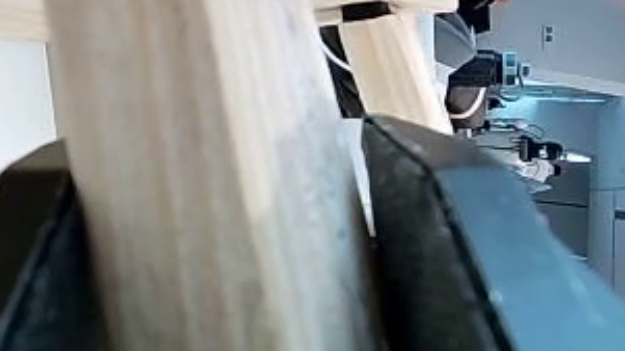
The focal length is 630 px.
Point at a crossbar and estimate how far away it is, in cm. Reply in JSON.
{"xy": [212, 246], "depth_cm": 6.3}
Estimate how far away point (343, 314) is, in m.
0.069
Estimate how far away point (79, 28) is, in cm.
6.7
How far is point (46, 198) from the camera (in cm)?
6.8
